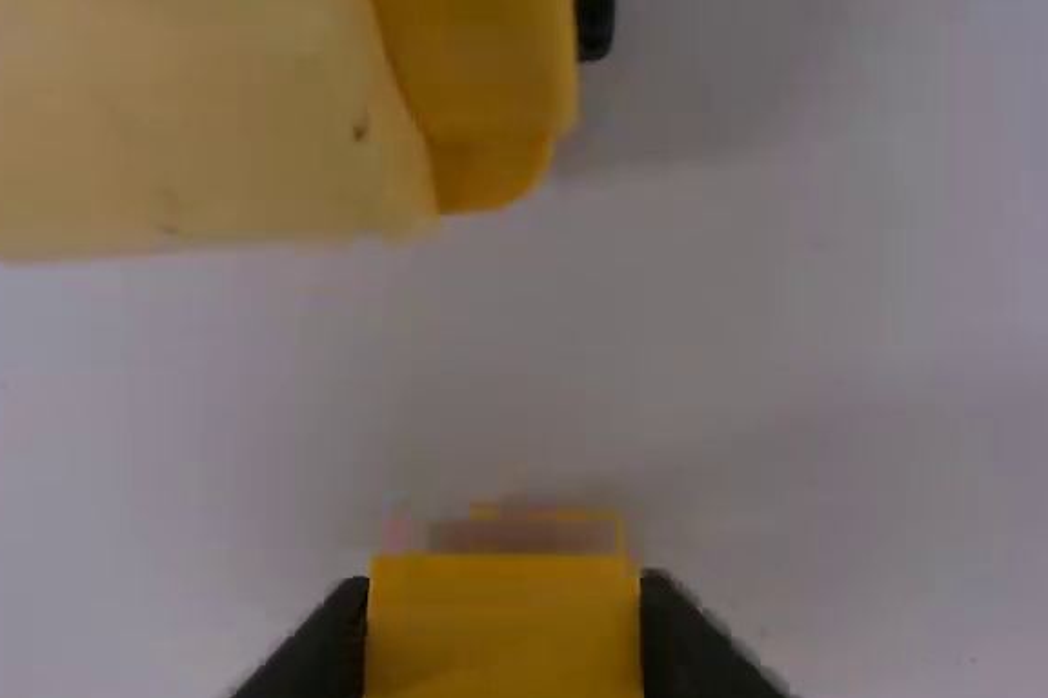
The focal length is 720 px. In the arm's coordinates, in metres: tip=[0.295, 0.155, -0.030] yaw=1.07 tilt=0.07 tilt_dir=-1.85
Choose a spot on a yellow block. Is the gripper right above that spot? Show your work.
Yellow block: at (503, 689)
Where the gripper would land: (505, 615)
Gap right in the image: about 0.001 m
Gap up in the image: about 0.005 m (as if seen from straight overhead; perspective puts the point's pixel below the landing spot)
Image right, in the arm's axes = (cos(yaw), sin(yaw)) = (cos(1.07), sin(1.07)) = (0.480, 0.877)
Image up, in the arm's axes = (-sin(yaw), cos(yaw)) = (-0.877, 0.480)
Move = gap right * image right + gap up * image up = 0.001 * (0.480, 0.877) + 0.005 * (-0.877, 0.480) = (-0.004, 0.003) m
Goal = tip + move = (0.295, 0.155) + (-0.004, 0.003) = (0.291, 0.158) m
Distance to move = sqrt((-0.004)^2 + 0.003^2) = 0.005 m
Lined up (within 0.02 m)? 0.005 < 0.02, so yes
